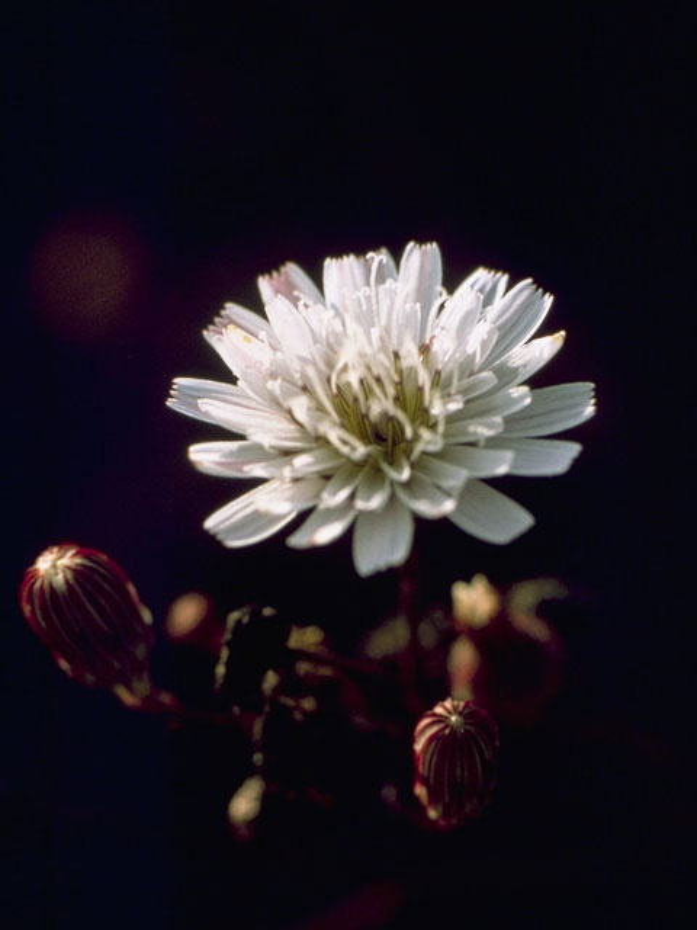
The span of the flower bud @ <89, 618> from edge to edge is 9 millimeters.
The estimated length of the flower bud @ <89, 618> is 15 millimeters.
